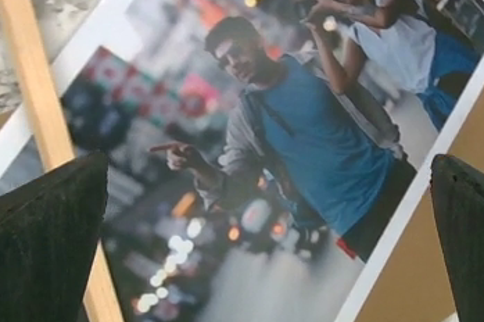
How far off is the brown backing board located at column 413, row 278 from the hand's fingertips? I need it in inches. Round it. 14 inches
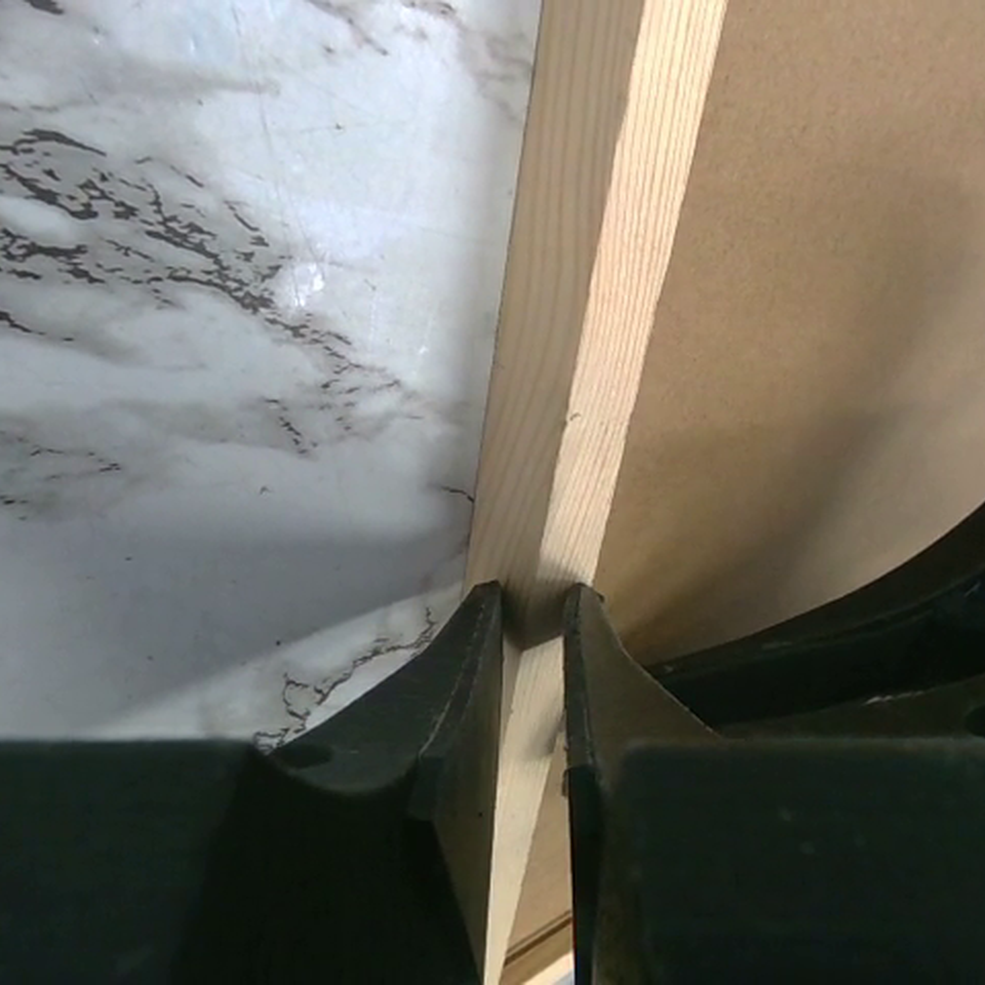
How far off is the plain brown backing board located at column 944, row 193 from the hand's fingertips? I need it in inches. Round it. 5 inches
